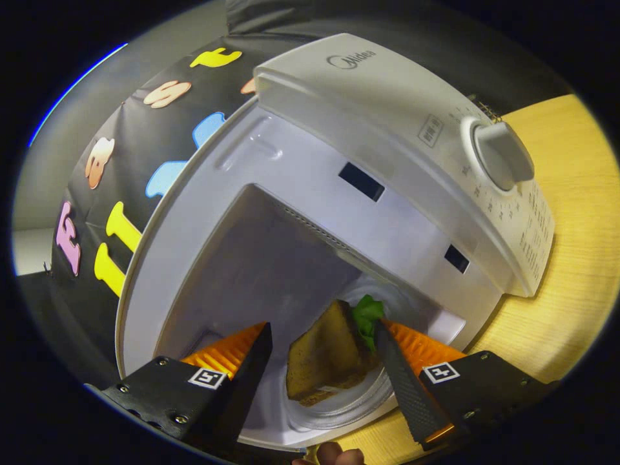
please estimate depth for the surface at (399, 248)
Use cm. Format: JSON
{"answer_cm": 10.1}

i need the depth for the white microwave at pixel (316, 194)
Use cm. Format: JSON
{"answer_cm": 9.4}

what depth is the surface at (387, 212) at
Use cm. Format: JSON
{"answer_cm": 9.8}

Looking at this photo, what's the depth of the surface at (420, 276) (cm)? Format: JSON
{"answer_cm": 10.3}

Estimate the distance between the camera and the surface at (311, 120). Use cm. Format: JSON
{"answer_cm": 8.5}

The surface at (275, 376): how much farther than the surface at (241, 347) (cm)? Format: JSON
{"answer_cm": 16.1}

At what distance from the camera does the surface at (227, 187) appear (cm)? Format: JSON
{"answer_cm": 8.7}

